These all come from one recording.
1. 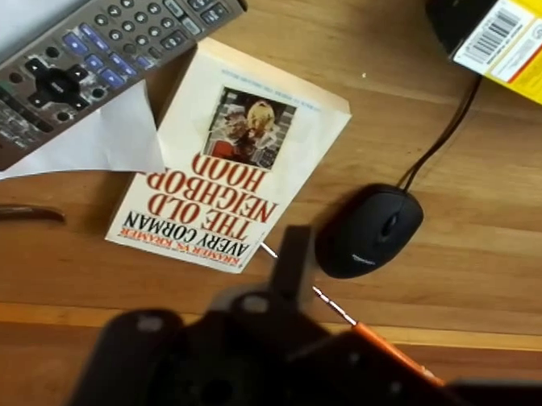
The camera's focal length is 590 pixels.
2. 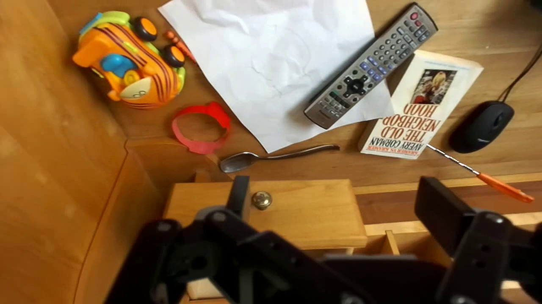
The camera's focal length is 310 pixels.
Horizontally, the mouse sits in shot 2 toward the right.
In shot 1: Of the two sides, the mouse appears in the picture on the right.
